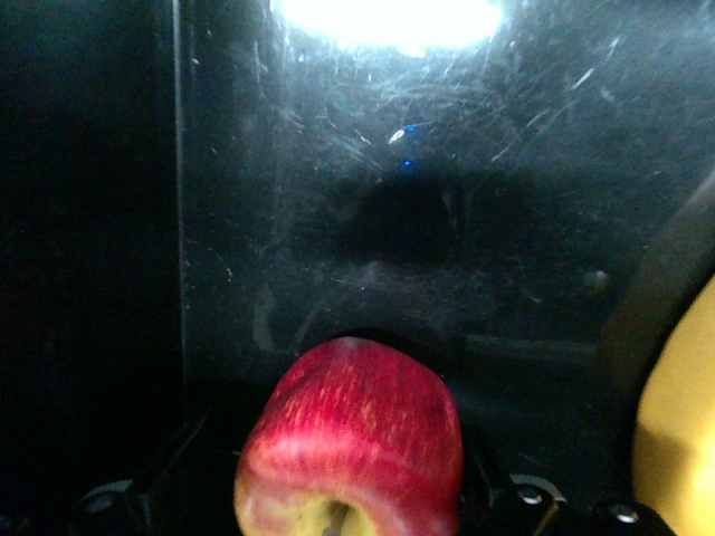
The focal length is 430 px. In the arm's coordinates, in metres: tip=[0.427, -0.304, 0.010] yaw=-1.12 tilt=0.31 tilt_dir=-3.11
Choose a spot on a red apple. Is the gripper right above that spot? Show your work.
Red apple: pixel (352, 441)
Going straight down, the gripper lands at: (340, 409)
Offset right in the picture ≈ 0.015 m
Offset up in the picture ≈ 0.037 m (measured parallel to the ground, though from here the point appears below the landing spot)
Picture right, in the arm's axes = (cos(yaw), sin(yaw)) = (cos(-1.12), sin(-1.12)) = (0.436, -0.900)
Picture up, in the arm's axes = (-sin(yaw), cos(yaw)) = (0.900, 0.436)
Move = offset right × picture right + offset up × picture up = 0.015 × (0.436, -0.900) + 0.037 × (0.900, 0.436) = (0.040, 0.003) m
Goal = tip + move = (0.427, -0.304) + (0.040, 0.003) = (0.467, -0.301) m
Length of the move = √(0.040² + 0.003²) = 0.040 m
Lined up (within 0.02 m)? 0.040 ≥ 0.02, so no
